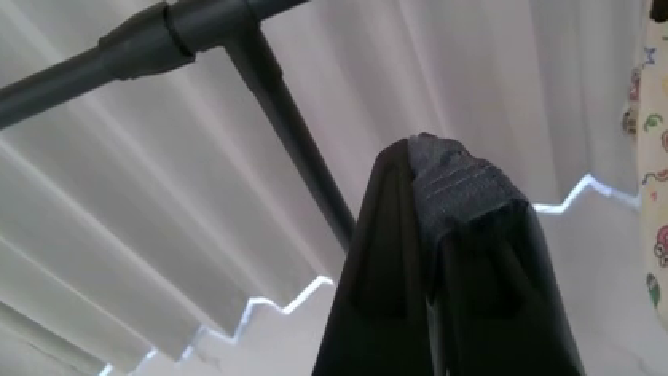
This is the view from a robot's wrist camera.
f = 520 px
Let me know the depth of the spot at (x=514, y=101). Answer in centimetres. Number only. 115.4
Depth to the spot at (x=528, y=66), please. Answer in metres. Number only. 1.093
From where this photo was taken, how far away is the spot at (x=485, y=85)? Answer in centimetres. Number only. 111.6
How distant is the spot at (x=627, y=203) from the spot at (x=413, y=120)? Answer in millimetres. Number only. 642
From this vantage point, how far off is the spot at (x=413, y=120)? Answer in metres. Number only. 1.142
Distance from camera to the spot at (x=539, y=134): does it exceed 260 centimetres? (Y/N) N
